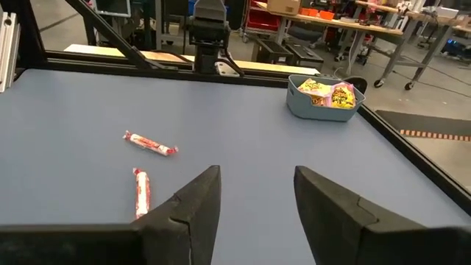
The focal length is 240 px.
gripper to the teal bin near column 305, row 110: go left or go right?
Right
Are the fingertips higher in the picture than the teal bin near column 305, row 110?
No
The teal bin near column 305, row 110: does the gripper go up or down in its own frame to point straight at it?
Down
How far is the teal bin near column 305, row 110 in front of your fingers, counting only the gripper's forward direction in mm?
~386 mm
